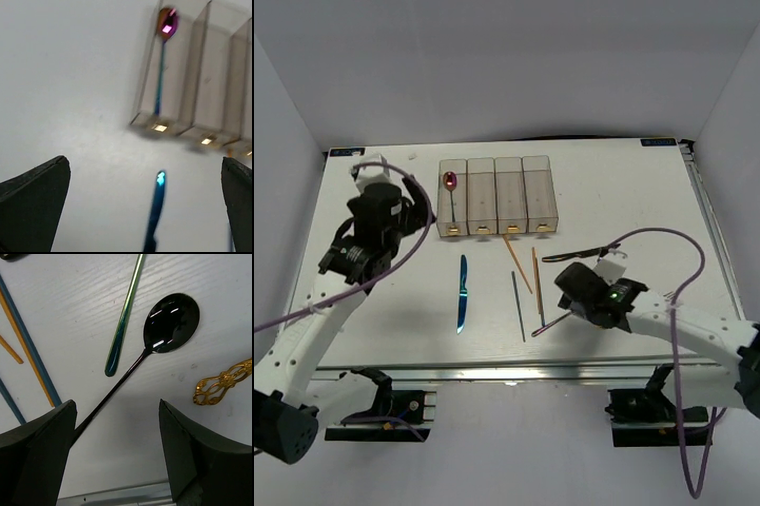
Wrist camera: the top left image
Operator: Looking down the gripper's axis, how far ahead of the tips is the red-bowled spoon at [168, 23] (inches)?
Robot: 13.7 inches from the fingertips.
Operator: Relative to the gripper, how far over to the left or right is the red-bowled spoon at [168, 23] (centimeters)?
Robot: Approximately 2.6 centimeters to the right.
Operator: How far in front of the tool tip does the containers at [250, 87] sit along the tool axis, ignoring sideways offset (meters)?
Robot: I'd say 0.304 meters.
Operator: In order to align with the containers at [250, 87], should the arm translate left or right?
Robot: right
